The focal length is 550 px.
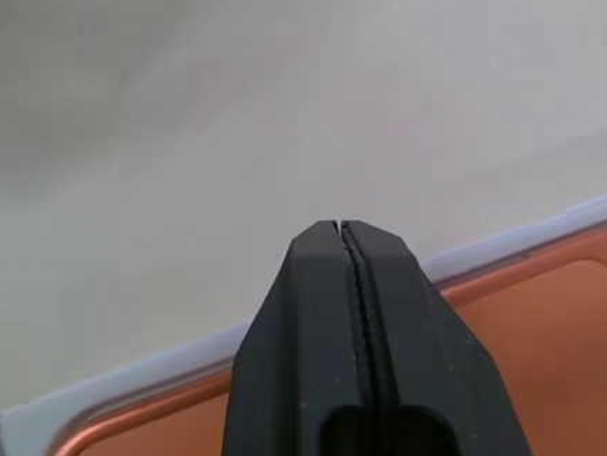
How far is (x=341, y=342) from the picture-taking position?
0.064 metres

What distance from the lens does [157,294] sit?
128 millimetres

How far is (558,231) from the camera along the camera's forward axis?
0.446ft

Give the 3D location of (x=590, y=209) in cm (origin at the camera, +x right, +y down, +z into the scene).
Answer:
(7.3, -0.5, 14.1)

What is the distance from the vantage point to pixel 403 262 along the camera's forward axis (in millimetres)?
76

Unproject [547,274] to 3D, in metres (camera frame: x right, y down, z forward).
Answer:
(0.051, 0.010, 0.116)

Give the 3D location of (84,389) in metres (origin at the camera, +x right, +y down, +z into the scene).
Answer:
(-0.041, 0.030, 0.104)

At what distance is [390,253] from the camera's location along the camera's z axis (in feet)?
0.256

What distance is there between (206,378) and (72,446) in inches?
1.00

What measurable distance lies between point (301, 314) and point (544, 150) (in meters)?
0.113

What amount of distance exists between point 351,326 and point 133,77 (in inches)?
4.23

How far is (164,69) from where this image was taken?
0.147 metres

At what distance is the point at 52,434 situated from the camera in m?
0.098

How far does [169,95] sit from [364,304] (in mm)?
97

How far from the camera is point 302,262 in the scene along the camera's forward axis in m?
0.075

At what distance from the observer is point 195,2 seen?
0.155 meters
